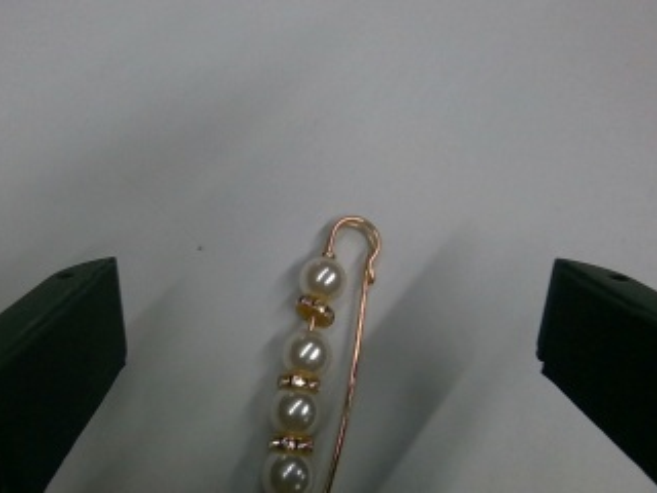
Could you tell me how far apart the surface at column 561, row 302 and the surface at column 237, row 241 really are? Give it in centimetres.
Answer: It's about 7.6 centimetres.
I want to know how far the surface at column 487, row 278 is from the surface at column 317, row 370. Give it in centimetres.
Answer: I'd say 5.7 centimetres.
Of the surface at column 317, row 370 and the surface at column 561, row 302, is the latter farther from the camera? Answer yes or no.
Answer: No
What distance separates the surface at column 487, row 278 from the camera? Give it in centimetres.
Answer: Looks like 13.1 centimetres.
